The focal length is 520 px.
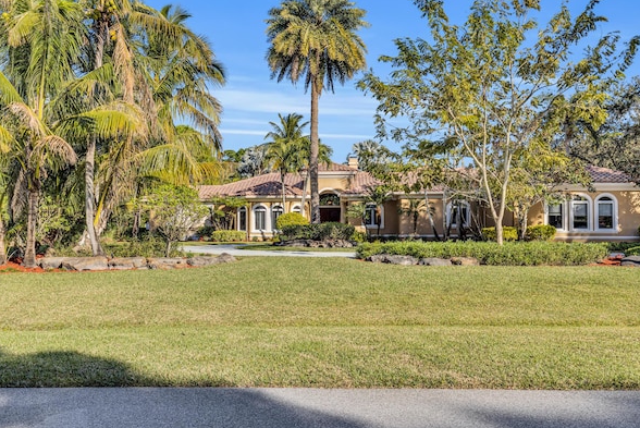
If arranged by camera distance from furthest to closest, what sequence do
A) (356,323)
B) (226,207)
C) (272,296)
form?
(226,207) > (272,296) > (356,323)

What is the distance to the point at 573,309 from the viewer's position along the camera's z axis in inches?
376

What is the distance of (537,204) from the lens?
88.2 feet

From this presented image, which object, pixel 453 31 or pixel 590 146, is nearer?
pixel 453 31

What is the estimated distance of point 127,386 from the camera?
487cm

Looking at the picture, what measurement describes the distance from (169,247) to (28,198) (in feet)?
13.9

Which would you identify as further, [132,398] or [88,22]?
[88,22]

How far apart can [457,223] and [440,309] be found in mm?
19247

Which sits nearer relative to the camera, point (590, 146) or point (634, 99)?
point (634, 99)

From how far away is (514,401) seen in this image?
14.4 ft

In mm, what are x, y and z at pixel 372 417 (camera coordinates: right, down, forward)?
(401, 1545, 3994)

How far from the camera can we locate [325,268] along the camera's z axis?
563 inches

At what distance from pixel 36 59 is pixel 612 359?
1496cm

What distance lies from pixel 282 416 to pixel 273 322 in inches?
183

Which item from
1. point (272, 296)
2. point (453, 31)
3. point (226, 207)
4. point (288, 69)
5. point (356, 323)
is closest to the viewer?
point (356, 323)

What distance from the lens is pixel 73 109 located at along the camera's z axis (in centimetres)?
1564

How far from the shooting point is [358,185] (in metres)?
31.5

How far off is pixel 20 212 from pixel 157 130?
5093 mm

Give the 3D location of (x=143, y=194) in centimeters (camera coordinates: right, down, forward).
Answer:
(-649, -72, 1926)

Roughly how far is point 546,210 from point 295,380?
24646 mm

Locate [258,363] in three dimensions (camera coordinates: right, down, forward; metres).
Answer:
(-0.64, 1.56, 5.51)

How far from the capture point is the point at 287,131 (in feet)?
113

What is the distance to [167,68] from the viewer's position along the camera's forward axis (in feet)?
65.8
